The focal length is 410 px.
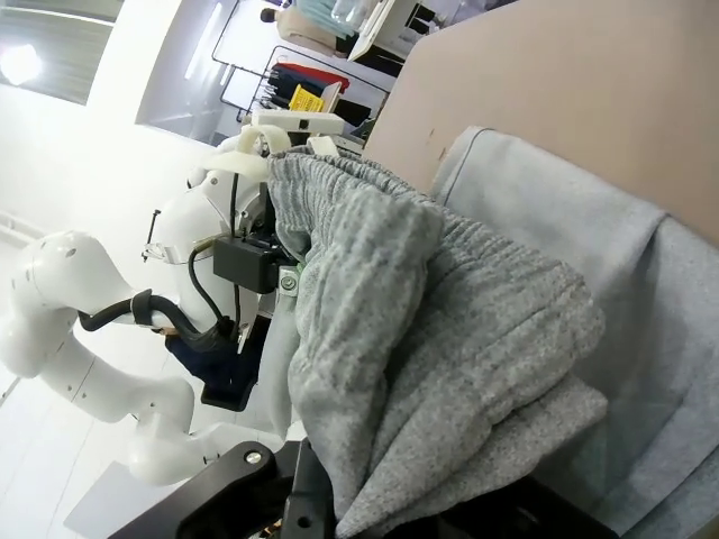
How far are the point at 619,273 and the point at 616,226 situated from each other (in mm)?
23

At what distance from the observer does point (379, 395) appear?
85mm

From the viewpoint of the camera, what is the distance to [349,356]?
3.30 inches

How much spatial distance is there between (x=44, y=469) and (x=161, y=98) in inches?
150.73

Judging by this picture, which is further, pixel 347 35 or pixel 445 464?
pixel 347 35

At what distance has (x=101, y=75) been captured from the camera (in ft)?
10.039

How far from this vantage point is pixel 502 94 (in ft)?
0.973

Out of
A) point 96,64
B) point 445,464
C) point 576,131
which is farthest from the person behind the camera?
point 96,64

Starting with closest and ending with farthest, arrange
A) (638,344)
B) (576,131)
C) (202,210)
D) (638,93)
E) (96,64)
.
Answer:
(638,344) → (638,93) → (576,131) → (202,210) → (96,64)

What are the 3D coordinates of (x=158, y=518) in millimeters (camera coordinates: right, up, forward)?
(-42, -49, 67)

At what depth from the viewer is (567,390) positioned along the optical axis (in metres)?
0.083

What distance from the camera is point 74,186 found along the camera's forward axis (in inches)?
134.80

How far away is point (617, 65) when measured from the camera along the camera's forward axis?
0.174 metres

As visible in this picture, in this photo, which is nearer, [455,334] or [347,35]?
[455,334]

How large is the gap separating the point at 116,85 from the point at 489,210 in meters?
4.236

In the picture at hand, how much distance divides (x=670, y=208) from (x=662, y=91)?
0.065 m

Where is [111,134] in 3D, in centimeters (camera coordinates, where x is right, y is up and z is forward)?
(-246.6, 145.0, 333.2)

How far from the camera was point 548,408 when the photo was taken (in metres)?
0.081

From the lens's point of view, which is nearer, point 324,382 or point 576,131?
point 324,382

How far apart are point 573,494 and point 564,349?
0.311ft

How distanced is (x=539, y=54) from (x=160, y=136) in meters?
4.016

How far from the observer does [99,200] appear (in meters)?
3.545

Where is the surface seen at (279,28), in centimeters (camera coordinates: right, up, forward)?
(-79.0, 245.6, 339.2)
